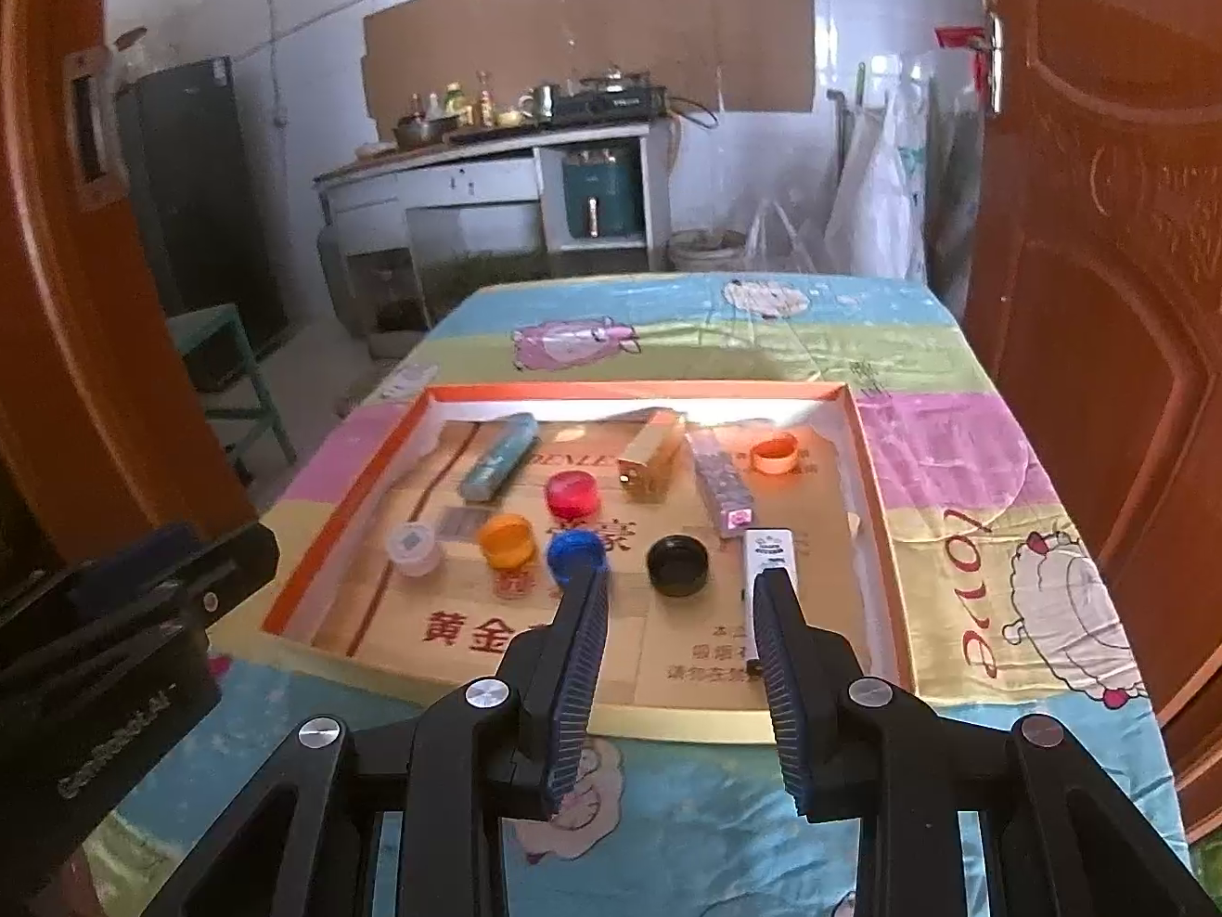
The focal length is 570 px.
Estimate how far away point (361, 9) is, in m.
1.61
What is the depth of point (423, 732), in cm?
6.6
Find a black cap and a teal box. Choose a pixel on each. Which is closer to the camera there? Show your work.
Black cap: at (677, 561), depth ≈ 27.0 cm
Teal box: at (500, 458), depth ≈ 34.3 cm
Compare the depths: 27.0 < 34.3
Answer: black cap
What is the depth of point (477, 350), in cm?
51.6
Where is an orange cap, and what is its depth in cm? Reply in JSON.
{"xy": [508, 540], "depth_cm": 28.3}
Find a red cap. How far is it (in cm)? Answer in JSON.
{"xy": [569, 492], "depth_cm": 31.0}
